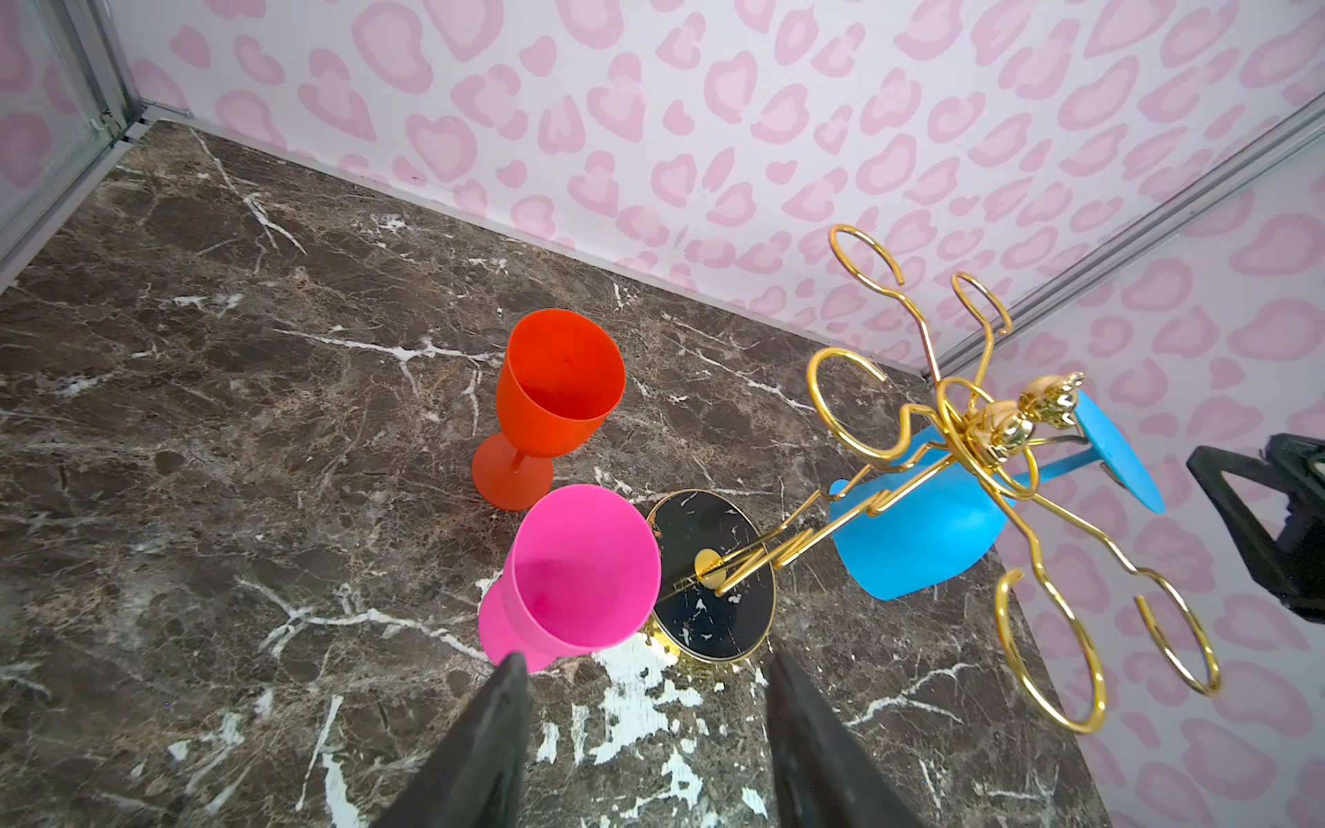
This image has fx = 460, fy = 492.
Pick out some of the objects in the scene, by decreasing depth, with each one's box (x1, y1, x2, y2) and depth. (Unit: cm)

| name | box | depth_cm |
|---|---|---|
| orange plastic goblet | [471, 308, 626, 511] | 36.7 |
| pink plastic goblet | [479, 484, 661, 673] | 32.7 |
| gold metal cup holder | [649, 224, 1221, 733] | 23.0 |

